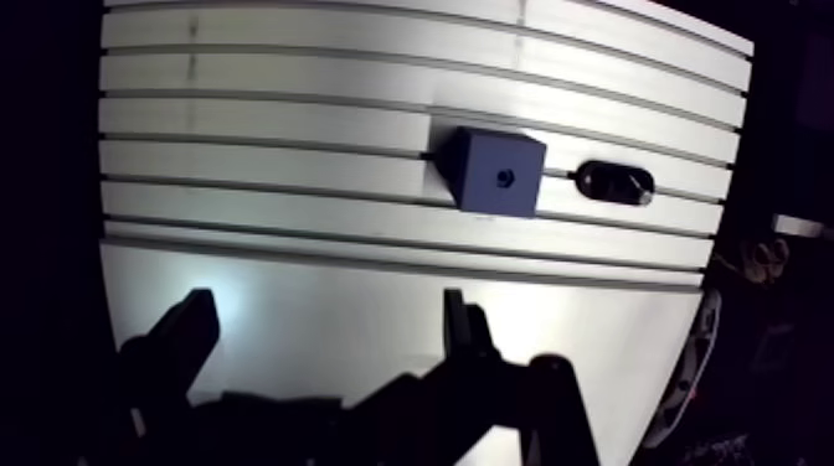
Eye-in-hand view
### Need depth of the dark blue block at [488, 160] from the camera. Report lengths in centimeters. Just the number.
43.2

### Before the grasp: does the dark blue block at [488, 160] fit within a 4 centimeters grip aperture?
No

